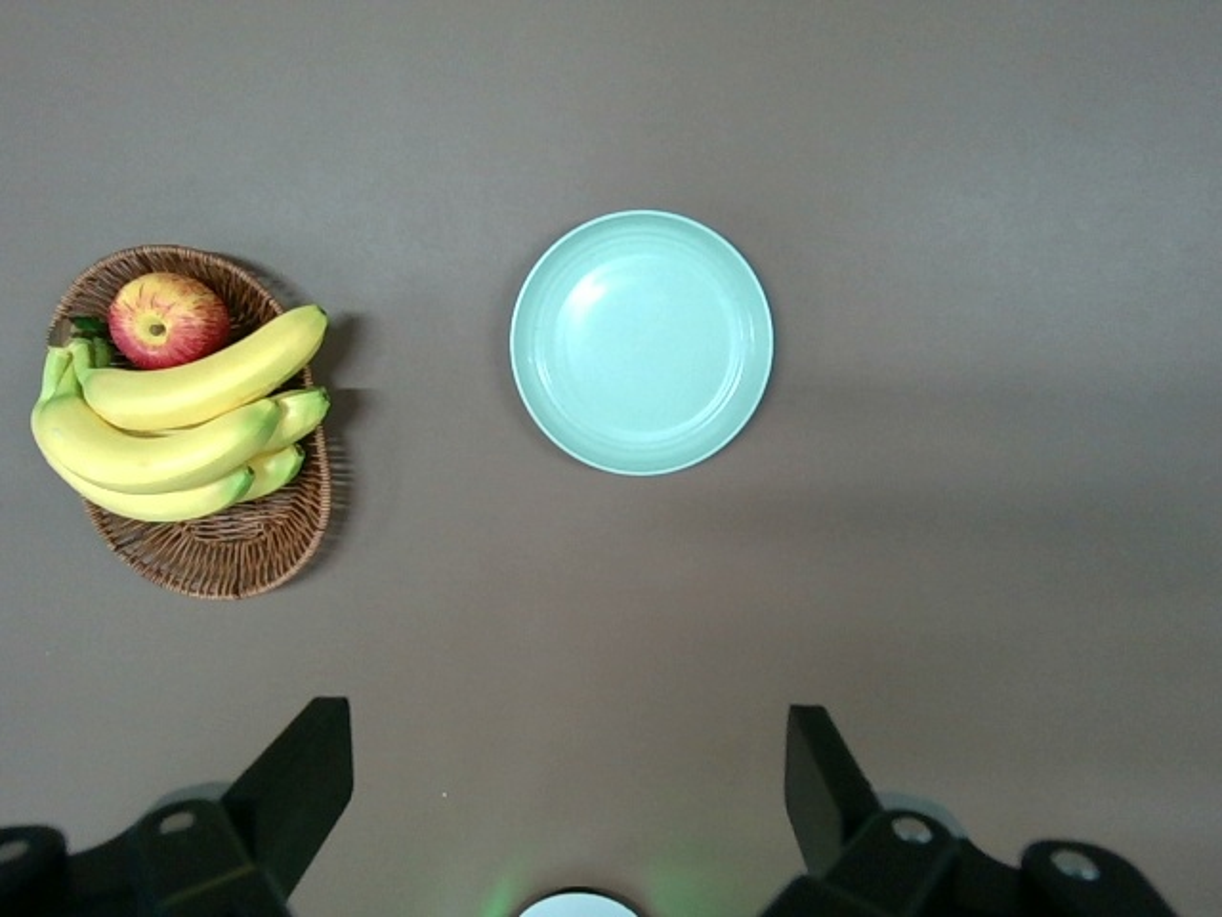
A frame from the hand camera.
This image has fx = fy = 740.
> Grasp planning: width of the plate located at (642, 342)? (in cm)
Approximately 20.1 cm.
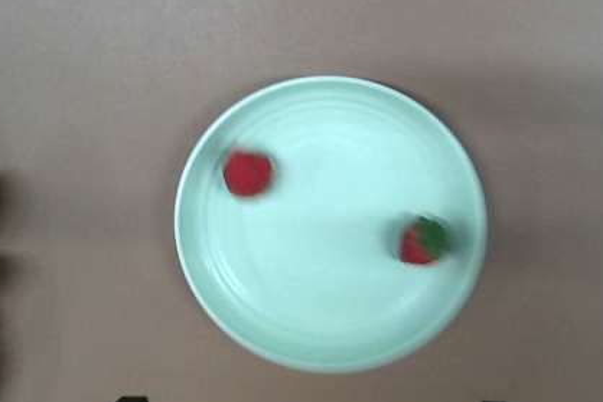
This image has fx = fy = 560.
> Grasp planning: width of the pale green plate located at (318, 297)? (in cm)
Approximately 20.1 cm.
